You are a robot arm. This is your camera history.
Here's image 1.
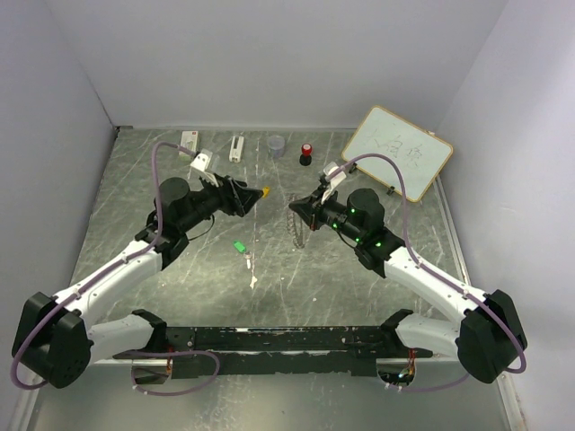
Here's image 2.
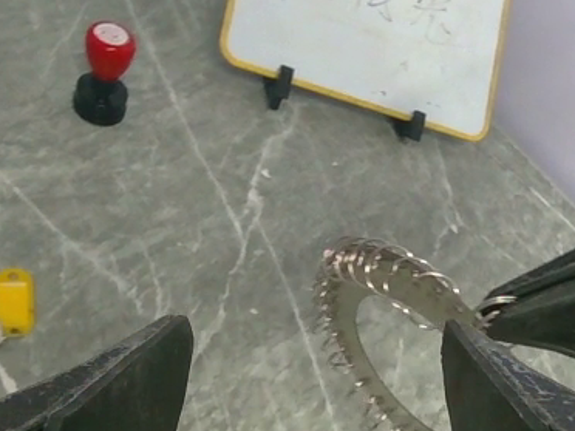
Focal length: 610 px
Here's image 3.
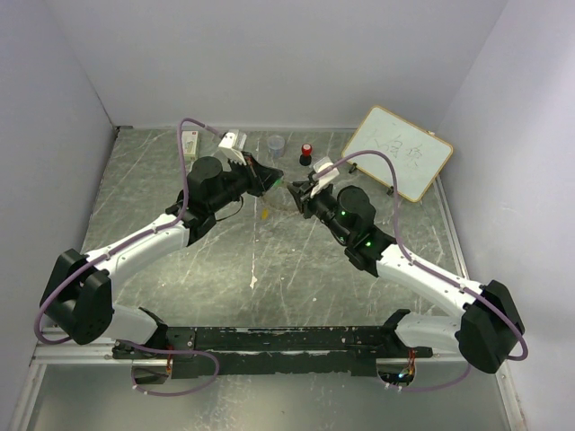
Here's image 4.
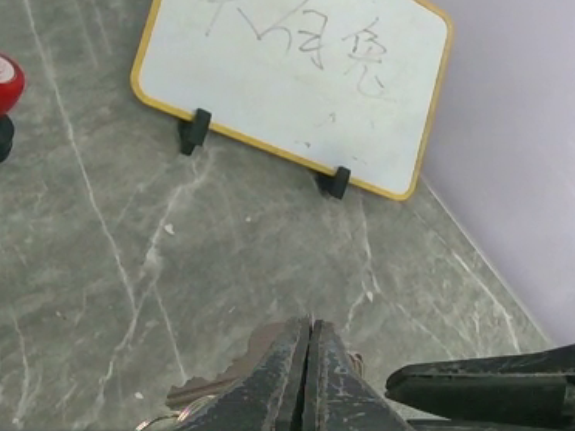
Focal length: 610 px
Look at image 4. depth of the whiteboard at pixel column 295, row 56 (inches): 22.8
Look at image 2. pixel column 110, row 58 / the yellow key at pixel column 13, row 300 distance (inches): 7.4
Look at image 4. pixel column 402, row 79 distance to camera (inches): 24.8
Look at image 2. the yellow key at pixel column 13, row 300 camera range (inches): 15.2
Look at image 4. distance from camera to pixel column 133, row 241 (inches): 18.4
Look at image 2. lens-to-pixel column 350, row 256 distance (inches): 10.0
